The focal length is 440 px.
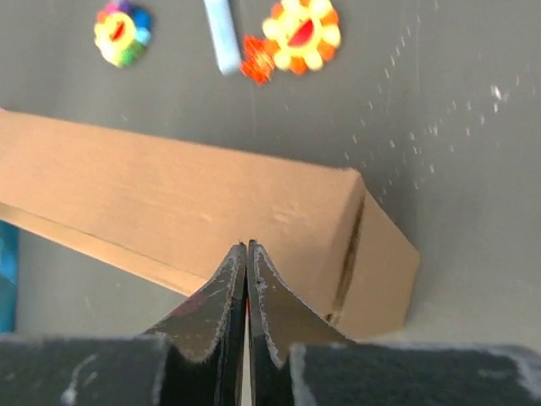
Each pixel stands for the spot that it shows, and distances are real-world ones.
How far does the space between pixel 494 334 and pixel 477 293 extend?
28mm

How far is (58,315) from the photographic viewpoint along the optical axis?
0.506 m

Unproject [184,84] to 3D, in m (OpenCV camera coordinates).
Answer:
(-0.089, -0.124, 0.450)

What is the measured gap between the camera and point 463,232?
31.8 cm

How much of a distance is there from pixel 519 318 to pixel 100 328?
1.306 ft

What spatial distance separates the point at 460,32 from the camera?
0.331 meters

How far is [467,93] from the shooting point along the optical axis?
0.324 m

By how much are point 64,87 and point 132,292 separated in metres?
0.280

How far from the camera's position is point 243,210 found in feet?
0.589

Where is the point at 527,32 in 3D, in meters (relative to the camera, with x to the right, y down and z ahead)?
(0.183, -0.121, 0.310)

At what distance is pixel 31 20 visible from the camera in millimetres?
588

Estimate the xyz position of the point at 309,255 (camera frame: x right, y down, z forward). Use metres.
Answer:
(0.014, 0.019, 0.161)

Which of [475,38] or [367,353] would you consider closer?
[367,353]

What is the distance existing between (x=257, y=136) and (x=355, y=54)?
0.367 feet

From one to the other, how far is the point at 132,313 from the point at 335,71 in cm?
31.4

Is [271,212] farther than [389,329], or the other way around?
[389,329]

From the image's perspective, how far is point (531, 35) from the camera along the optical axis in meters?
0.309

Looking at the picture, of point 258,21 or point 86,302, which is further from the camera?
point 86,302

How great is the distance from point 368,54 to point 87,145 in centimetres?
24.0

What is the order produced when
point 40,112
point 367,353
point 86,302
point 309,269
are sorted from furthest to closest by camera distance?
point 40,112 → point 86,302 → point 309,269 → point 367,353

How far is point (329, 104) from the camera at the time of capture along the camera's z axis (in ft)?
1.228

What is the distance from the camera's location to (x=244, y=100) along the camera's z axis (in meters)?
0.413

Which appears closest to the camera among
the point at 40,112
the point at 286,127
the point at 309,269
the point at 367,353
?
the point at 367,353
